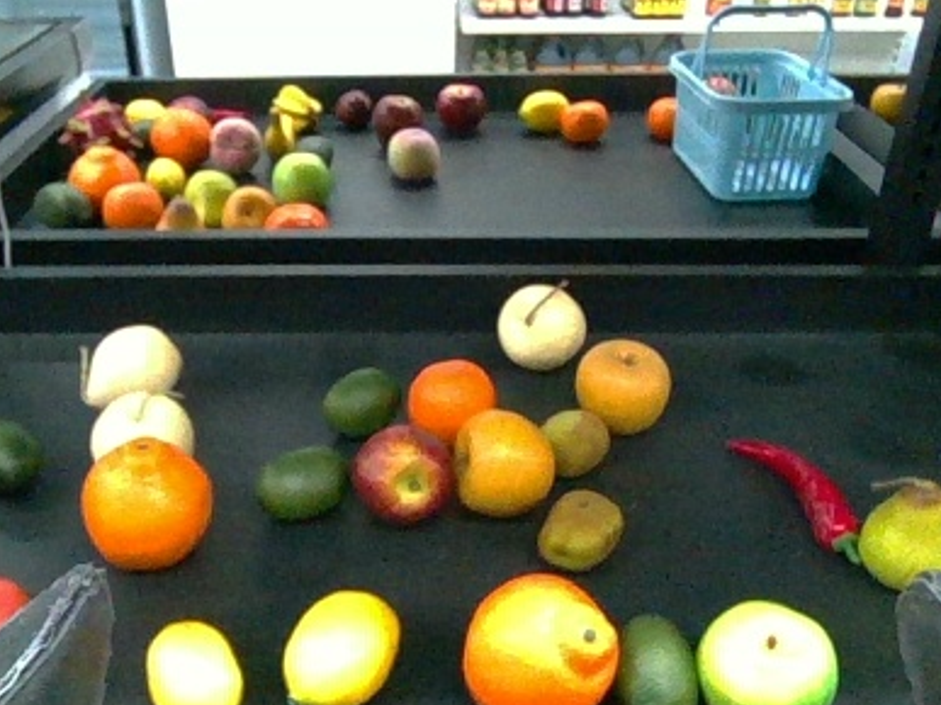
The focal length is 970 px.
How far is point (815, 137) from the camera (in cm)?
134.8
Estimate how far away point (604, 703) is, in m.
0.61
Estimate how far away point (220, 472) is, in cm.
82.7
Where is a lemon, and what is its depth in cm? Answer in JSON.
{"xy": [341, 650], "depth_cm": 59.9}
